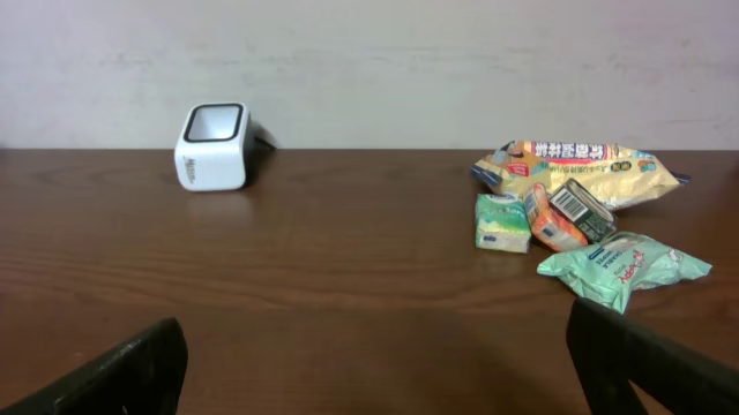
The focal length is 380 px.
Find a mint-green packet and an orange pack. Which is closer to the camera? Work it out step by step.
Mint-green packet: pixel (619, 265), depth ≈ 31.3 cm
Orange pack: pixel (555, 231), depth ≈ 36.6 cm
Compare the depths: 31.3 < 36.6
Closer: mint-green packet
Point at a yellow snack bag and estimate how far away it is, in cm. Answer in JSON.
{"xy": [619, 173], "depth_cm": 40.6}
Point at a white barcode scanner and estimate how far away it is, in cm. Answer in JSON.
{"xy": [214, 145], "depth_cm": 47.3}
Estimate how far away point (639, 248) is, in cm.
33.1
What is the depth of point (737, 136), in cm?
56.4
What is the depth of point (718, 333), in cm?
29.6
